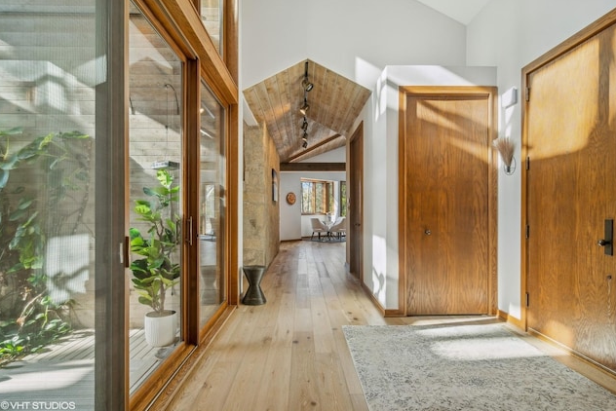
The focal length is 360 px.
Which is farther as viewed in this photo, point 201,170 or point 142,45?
point 201,170

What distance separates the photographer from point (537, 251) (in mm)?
2981

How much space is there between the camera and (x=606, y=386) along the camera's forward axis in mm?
2138

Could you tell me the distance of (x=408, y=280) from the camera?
3.54 meters

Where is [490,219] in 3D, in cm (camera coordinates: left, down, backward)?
(-179, 14, -354)

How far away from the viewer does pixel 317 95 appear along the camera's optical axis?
543cm

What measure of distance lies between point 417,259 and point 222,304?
6.58 feet

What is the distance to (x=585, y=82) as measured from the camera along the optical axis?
2.52 m

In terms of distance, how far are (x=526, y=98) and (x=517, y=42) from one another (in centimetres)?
58

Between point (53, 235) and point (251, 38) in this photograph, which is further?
point (251, 38)

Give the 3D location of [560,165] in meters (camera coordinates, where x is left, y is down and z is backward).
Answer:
(-1.91, -0.31, -2.72)

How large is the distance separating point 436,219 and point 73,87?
124 inches

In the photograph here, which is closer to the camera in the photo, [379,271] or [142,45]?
[142,45]

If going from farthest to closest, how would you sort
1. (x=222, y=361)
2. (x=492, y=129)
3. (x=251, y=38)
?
(x=251, y=38) → (x=492, y=129) → (x=222, y=361)

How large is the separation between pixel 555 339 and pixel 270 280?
11.9 feet

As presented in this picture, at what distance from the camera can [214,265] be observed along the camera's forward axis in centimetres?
339

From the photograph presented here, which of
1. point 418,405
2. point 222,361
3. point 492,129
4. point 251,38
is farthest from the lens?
point 251,38

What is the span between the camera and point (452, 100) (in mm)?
3552

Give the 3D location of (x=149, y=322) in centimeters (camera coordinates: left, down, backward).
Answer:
(90, 67, -205)

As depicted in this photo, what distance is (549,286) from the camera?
2839 mm

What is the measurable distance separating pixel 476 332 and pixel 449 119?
1.99 metres

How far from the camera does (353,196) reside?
6.09 m

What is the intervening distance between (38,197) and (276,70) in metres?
3.58
